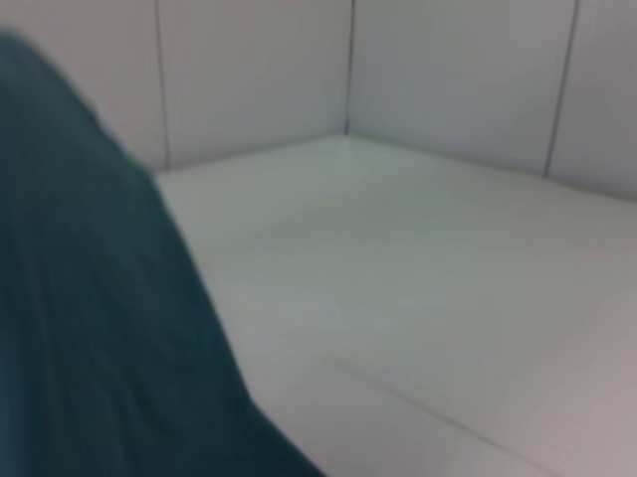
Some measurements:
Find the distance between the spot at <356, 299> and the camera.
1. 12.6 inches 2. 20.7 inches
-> 2.
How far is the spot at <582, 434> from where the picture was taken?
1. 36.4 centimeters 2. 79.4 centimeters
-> 1.
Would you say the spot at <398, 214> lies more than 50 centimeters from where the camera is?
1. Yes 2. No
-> 1.
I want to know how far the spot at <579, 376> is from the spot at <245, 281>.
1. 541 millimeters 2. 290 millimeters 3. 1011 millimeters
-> 2.
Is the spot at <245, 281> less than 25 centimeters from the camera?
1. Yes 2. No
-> 2.
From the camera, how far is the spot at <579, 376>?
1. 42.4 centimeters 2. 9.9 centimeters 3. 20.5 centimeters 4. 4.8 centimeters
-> 1.
